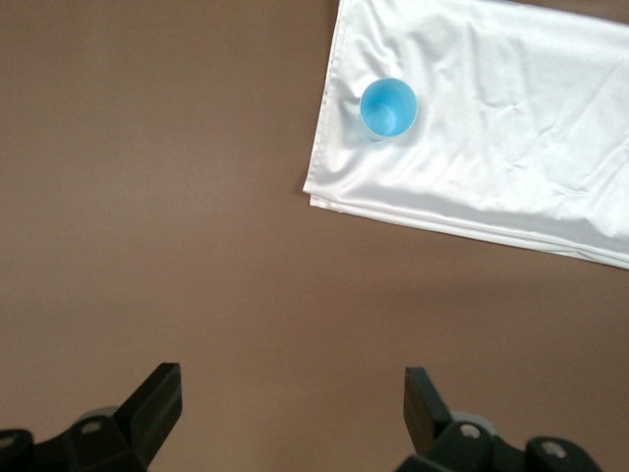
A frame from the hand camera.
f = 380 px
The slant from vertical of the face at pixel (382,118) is 88 degrees.
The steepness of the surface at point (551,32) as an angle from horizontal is 2 degrees.
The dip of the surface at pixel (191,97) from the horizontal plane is 0 degrees.
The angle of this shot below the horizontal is 86 degrees.
